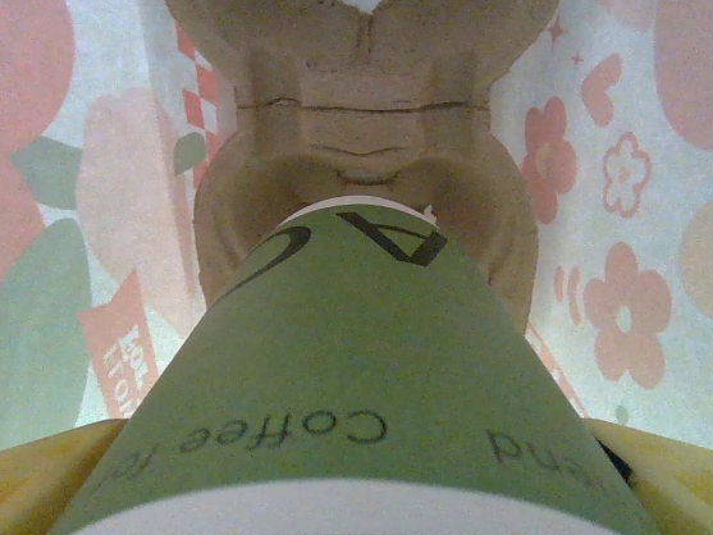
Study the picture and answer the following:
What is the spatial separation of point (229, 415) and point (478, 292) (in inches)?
1.82

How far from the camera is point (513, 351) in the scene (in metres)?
0.070

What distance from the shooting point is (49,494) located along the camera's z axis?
0.217ft

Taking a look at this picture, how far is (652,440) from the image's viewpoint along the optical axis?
0.263 ft

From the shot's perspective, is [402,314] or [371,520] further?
[402,314]

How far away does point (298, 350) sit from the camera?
0.064 m

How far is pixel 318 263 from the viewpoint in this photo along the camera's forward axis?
84mm

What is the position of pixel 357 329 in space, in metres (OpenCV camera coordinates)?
(0.000, 0.008, 0.067)

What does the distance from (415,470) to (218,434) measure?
0.021m

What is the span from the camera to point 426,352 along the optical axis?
6.3cm

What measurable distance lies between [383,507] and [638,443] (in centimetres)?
5.5

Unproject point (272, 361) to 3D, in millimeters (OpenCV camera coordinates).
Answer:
(-10, 12, 62)

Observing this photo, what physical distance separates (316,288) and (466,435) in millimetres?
33

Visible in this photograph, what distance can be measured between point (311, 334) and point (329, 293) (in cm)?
1.0

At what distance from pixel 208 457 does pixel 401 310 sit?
1.28 inches

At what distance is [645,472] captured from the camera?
7.1cm

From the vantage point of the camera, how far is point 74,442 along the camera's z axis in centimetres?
7.9

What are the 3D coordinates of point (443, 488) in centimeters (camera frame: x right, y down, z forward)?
(0.8, 2.0, 4.5)

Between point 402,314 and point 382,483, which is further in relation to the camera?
point 402,314

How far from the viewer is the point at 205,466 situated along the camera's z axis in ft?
0.162
